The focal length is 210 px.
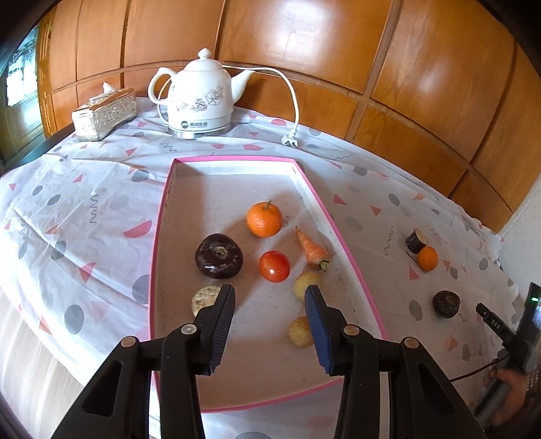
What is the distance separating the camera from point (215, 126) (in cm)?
38.7

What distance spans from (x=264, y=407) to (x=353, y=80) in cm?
58.2

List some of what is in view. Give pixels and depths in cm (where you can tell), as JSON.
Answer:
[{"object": "dark round fruit", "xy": [446, 304]}, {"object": "pink-rimmed tray", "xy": [338, 238], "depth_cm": 22.0}, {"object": "tomato", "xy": [274, 266], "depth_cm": 18.6}, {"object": "tissue box", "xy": [105, 113]}, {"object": "carrot", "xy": [312, 250], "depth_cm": 21.3}, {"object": "white electric kettle", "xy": [200, 101], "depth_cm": 32.5}]

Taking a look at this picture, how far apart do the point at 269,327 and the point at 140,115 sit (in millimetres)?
627

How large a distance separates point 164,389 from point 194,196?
24.5 centimetres

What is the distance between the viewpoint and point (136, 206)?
234 millimetres

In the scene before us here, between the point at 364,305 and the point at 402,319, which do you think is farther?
the point at 402,319

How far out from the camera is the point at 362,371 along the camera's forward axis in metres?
0.051

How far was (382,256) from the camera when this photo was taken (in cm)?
26.4

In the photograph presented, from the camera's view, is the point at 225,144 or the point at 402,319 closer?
the point at 402,319

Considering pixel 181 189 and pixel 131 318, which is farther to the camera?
pixel 181 189

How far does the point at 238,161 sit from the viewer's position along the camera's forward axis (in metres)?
0.297

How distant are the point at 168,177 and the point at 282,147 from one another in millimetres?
208

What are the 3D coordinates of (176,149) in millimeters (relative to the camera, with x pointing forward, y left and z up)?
(332, 169, 157)

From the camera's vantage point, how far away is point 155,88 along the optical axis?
460mm

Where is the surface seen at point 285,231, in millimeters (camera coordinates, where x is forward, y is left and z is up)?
(247, -20, 5)

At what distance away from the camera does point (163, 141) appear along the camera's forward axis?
1.130 feet

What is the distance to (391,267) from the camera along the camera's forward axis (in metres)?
0.253
